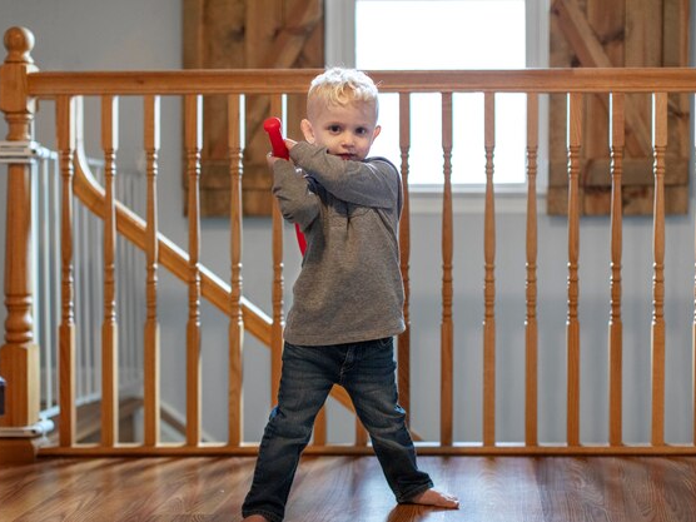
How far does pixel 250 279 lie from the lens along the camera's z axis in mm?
4765

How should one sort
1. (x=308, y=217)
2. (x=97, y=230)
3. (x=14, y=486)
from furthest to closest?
(x=97, y=230) → (x=14, y=486) → (x=308, y=217)

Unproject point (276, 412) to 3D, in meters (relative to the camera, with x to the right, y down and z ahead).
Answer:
(-0.15, 0.31, 2.11)

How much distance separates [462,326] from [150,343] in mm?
2208

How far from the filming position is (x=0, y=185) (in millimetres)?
4840

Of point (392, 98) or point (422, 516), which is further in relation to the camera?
point (392, 98)

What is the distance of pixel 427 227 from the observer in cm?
473

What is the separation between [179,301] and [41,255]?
71 cm

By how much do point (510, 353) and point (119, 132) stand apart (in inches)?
80.3

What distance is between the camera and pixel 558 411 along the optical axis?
471cm

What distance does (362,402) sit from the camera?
2.15 meters

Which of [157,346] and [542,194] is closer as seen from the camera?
[157,346]

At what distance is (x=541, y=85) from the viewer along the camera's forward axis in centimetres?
265

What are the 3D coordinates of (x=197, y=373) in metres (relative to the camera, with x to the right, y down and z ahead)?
(-0.40, 0.30, 2.75)

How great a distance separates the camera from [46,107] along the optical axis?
190 inches

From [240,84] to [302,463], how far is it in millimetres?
981

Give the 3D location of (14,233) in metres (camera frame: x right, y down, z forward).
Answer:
(-0.88, -0.07, 2.75)

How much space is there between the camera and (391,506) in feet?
7.31

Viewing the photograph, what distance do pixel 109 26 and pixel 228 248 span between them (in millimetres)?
1156

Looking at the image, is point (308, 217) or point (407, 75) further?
point (407, 75)

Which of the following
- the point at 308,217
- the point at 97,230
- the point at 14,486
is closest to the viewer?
the point at 308,217

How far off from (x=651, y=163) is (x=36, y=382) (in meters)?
2.89

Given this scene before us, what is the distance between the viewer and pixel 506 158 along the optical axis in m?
4.75
